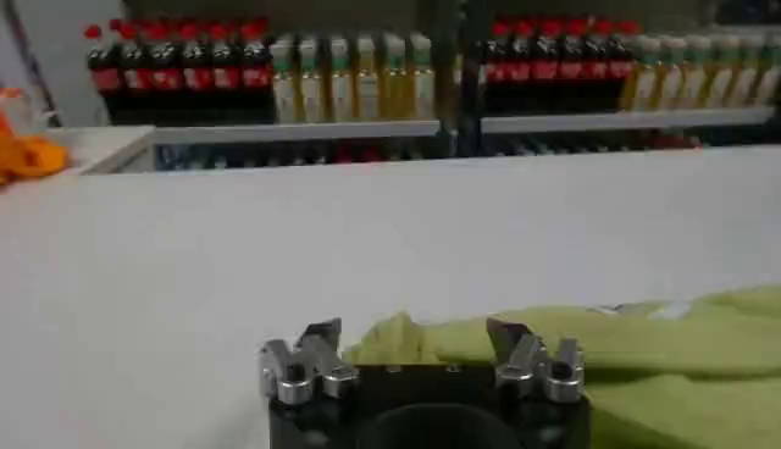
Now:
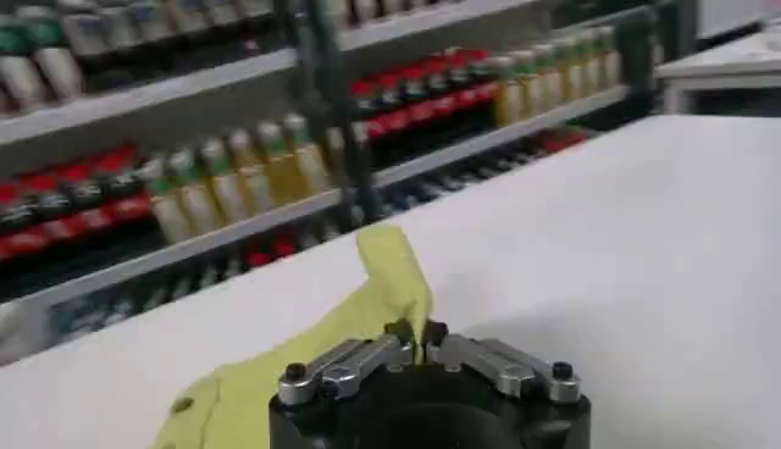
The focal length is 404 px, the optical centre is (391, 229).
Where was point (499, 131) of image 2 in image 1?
[617, 115]
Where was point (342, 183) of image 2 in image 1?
[445, 117]
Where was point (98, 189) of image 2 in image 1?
[230, 53]
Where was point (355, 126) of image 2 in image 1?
[478, 65]
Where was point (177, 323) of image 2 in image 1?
[300, 183]
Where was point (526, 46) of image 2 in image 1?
[678, 34]
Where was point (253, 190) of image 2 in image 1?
[363, 97]
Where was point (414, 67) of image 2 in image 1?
[553, 23]
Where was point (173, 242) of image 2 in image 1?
[280, 122]
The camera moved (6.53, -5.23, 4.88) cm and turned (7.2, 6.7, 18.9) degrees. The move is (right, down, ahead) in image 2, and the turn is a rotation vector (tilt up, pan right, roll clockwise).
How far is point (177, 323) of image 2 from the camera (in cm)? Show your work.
In image 1: (300, 183)
Lens distortion: small
Corrected for the turn = (300, 183) rotated by (-7.2, -6.7, -18.9) degrees = (248, 273)
Parallax in x = 248 - 177 = 71 px
Pixels from centre = 248 - 391 = -143 px
Depth = (focal length * move right - pixels from centre * move ahead) / parallax = (404 * 6.53 - (-143) * 4.88) / 71 = (2638.12 - (-697.84)) / 71 = 3335.96 / 71 = 47.0 cm
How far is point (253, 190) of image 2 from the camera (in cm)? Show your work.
In image 1: (363, 97)
Lens distortion: small
Corrected for the turn = (363, 97) rotated by (-7.2, -6.7, -18.9) degrees = (284, 172)
Parallax in x = 284 - 253 = 31 px
Pixels from centre = 284 - 391 = -107 px
Depth = (focal length * move right - pixels from centre * move ahead) / parallax = (404 * 6.53 - (-107) * 4.88) / 31 = (2638.12 - (-522.16)) / 31 = 3160.28 / 31 = 101.9 cm
